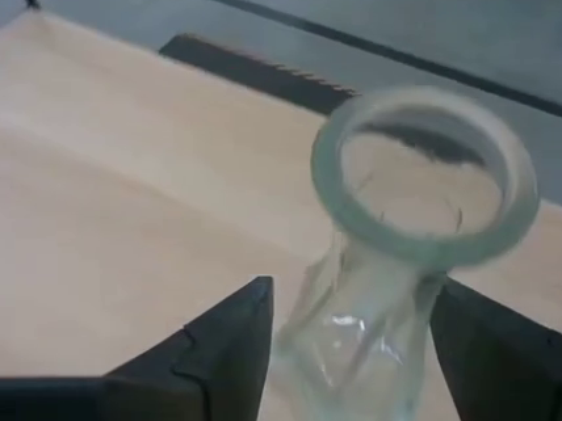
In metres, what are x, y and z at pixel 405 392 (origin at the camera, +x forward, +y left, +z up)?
(0.152, -0.046, -0.067)

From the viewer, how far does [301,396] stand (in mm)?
163

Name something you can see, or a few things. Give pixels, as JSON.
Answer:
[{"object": "clear glass vase", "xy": [407, 282]}]

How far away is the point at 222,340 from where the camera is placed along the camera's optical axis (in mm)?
70

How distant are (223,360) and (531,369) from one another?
0.05 meters

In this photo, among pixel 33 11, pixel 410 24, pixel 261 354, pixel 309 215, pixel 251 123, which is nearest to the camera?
pixel 261 354

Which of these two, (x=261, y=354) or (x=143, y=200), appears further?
(x=143, y=200)

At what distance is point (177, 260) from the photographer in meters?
0.20

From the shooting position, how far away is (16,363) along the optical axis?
177 millimetres

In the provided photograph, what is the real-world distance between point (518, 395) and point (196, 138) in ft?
0.69

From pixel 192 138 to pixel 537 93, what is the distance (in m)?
1.92

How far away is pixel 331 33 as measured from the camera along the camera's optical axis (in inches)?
77.44

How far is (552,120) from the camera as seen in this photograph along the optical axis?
163.9 cm

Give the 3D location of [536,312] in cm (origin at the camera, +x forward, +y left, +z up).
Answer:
(18.1, -11.4, -4.6)

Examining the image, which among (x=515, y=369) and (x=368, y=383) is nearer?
(x=515, y=369)

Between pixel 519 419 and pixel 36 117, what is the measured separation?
27.4 centimetres

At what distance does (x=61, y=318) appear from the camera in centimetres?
18.7

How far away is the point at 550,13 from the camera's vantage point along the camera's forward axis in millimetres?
2034
